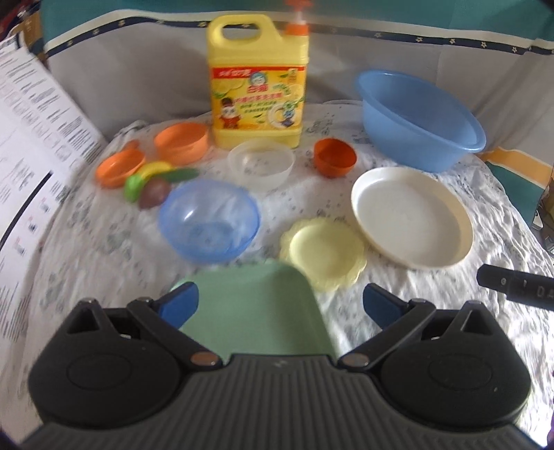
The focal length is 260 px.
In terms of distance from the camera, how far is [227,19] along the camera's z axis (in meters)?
0.28

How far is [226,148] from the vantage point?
1.374 feet

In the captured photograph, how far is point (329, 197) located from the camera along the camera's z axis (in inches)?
13.72

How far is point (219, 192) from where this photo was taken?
0.30 meters

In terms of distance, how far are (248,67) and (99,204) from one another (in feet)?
1.00

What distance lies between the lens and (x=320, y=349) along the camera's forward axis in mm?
209

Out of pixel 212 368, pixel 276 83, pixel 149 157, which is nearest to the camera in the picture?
pixel 212 368

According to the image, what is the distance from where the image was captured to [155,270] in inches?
10.27

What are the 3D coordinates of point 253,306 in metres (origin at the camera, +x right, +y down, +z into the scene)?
(-0.025, 0.082, 0.238)

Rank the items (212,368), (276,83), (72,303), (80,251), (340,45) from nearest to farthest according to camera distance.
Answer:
(212,368), (72,303), (80,251), (276,83), (340,45)

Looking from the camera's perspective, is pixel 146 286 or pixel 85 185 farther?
pixel 85 185

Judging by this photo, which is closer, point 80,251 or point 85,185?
point 80,251

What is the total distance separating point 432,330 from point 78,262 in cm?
37.0

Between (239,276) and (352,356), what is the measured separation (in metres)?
0.20

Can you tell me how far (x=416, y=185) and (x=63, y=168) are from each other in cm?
66.6

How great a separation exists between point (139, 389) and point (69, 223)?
0.39 m

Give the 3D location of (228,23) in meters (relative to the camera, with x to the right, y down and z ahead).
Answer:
(-0.074, -0.286, 0.284)

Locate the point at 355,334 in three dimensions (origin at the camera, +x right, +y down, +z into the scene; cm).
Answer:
(7.2, 10.7, 22.1)

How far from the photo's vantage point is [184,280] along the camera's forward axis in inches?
9.95

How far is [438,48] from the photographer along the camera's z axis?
0.39m

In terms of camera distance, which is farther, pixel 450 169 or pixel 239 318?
pixel 450 169

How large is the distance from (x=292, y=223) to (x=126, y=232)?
21.7 centimetres

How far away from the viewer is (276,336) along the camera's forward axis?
0.22 metres
